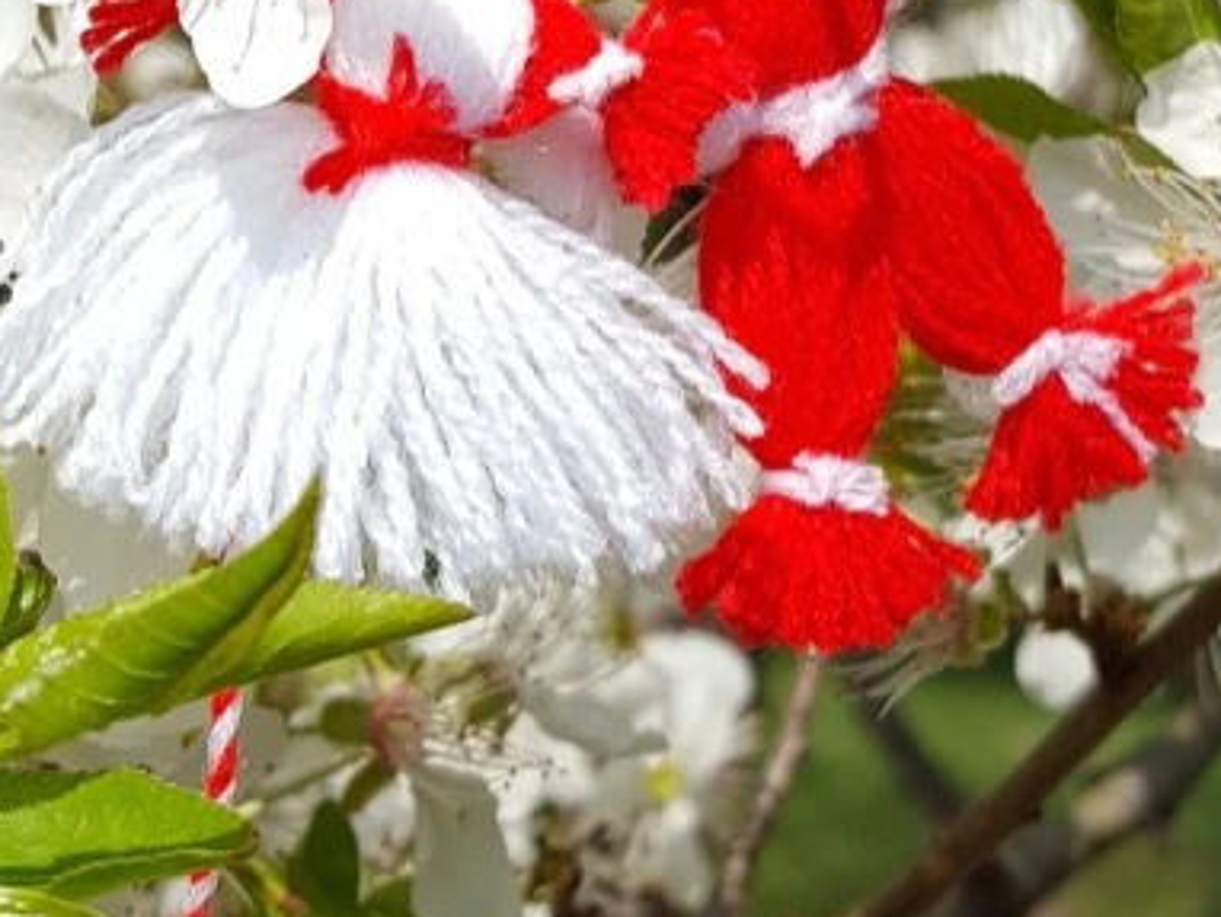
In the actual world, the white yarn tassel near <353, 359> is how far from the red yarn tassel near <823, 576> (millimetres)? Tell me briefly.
Straight-line distance, the white yarn tassel near <353, 359> to the red yarn tassel near <823, 576>: 29 mm.
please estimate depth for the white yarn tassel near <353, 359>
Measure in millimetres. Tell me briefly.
The white yarn tassel near <353, 359> appears at a camera distance of 184 mm.
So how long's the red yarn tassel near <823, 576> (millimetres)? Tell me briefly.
The span of the red yarn tassel near <823, 576> along its longest direction is 16 mm.
